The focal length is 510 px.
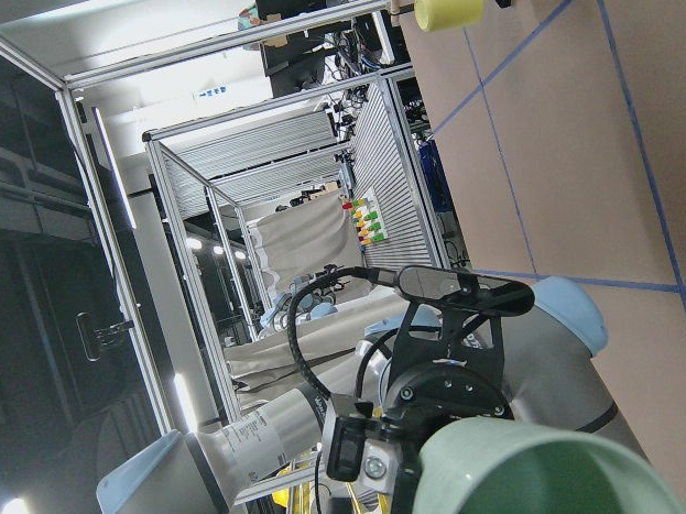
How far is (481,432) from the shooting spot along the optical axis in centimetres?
21.8

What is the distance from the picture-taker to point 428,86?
4.406 ft

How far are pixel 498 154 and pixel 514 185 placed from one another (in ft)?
0.256

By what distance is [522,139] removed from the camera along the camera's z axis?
926mm

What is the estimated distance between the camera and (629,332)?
2.547 ft

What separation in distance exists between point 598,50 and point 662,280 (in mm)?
312

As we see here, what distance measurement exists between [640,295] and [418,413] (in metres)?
0.580

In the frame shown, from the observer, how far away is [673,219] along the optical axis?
612 mm

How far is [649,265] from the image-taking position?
2.239 feet

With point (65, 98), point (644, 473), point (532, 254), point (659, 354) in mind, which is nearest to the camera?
point (644, 473)

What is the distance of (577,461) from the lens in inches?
9.07

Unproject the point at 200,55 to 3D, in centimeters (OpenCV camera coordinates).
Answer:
(-39.0, -55.4, 140.2)

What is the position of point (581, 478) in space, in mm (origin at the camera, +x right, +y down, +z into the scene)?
(110, 102, 234)

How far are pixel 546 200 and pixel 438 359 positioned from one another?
0.678 m

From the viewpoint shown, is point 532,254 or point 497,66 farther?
point 532,254

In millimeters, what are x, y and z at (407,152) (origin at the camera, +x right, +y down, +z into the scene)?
(267, -431, 2092)

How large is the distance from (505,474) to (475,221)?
1.110m

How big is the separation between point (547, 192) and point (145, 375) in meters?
1.079

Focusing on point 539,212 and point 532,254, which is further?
point 532,254

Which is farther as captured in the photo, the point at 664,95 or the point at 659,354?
the point at 659,354

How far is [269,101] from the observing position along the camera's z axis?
2.089 metres

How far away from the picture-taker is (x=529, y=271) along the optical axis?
1.075 metres

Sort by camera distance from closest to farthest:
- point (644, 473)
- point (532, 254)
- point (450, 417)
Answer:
point (644, 473), point (450, 417), point (532, 254)
